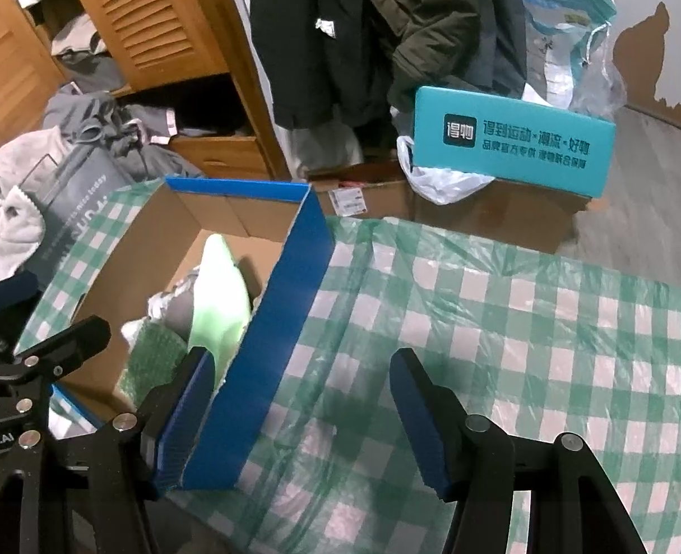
Seen from the camera, which is farther off, the teal box @ (514, 147) or the green sparkly sponge cloth @ (152, 360)? Answer in a sentence. -> Of the two, the teal box @ (514, 147) and the green sparkly sponge cloth @ (152, 360), the farther is the teal box.
what's the real distance the teal box @ (514, 147) to the green sparkly sponge cloth @ (152, 360)
In inches, please. Answer in a sentence. -> The distance separating the teal box @ (514, 147) and the green sparkly sponge cloth @ (152, 360) is roughly 22.6 inches.
From where this photo was taken, how far away is the green checked cloth @ (514, 332), in inches? Answer in a sentence. -> The estimated depth of the green checked cloth @ (514, 332) from the camera is 13.3 inches.
What's the distance from my viewpoint to pixel (425, 336), in inches? Answer in a sentence. -> The depth at pixel (425, 336) is 13.8 inches.
Range to pixel (445, 147), in inches? Answer in a sentence. -> The distance from the camera to pixel (445, 147) is 19.9 inches.
Going by depth from the camera, is pixel (369, 373) the nearer one relative to pixel (192, 183)? -> yes
How far does pixel (375, 358) lie from the point of view of this shot, in inches? Answer in a sentence. -> Judging by eye, pixel (375, 358) is 13.5 inches from the camera.
What's the camera's distance to pixel (473, 59), in inches? Answer in a sentence. -> Pixel (473, 59) is at a depth of 17.2 inches.
